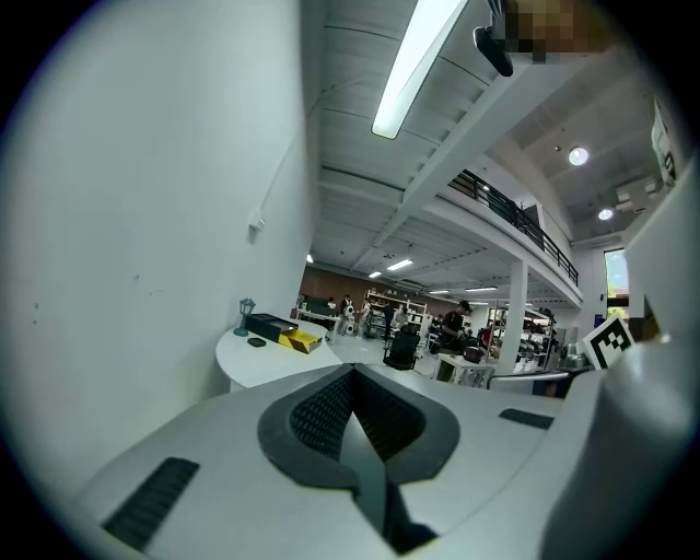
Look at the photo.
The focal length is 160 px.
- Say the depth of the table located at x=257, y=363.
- Roughly 1.7 feet.
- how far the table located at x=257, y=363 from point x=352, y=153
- Roughly 6.8 feet.
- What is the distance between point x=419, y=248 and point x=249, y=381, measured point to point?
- Roughly 13.2 feet.
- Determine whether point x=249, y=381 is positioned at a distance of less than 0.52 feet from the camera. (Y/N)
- N.
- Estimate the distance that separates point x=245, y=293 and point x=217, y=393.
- Roughly 1.9 feet.
